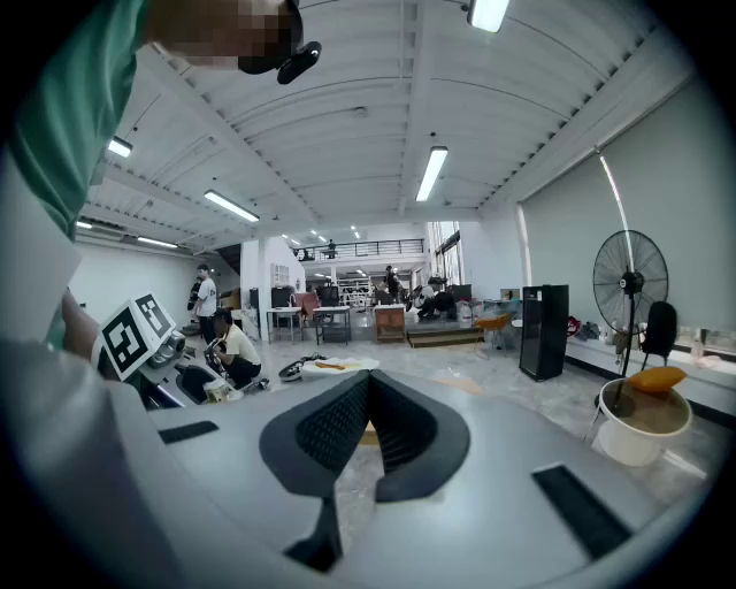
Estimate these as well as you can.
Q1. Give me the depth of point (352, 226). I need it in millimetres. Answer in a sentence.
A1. In camera coordinates, point (352, 226) has a depth of 4085 mm.

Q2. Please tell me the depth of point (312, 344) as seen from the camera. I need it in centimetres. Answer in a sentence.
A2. Measured from the camera, point (312, 344) is 373.8 cm away.

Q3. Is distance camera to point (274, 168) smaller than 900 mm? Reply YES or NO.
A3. NO.

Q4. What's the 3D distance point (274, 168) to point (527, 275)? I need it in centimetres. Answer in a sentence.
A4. The direct distance between point (274, 168) and point (527, 275) works out to 460.2 cm.

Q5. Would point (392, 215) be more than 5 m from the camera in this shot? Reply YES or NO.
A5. NO.

